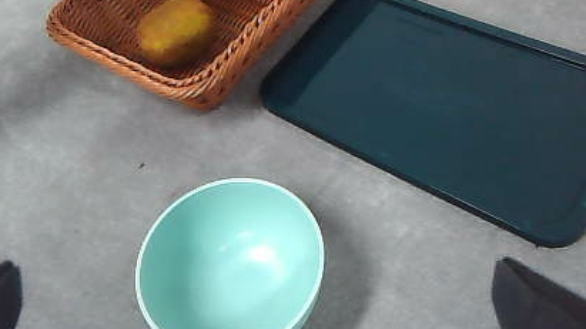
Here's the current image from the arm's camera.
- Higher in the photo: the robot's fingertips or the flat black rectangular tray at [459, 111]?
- the flat black rectangular tray at [459, 111]
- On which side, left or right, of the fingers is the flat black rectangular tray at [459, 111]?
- right
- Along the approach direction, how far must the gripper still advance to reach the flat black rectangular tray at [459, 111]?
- 35.6 cm
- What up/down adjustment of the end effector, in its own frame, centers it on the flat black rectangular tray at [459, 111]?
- down: 9.5 cm
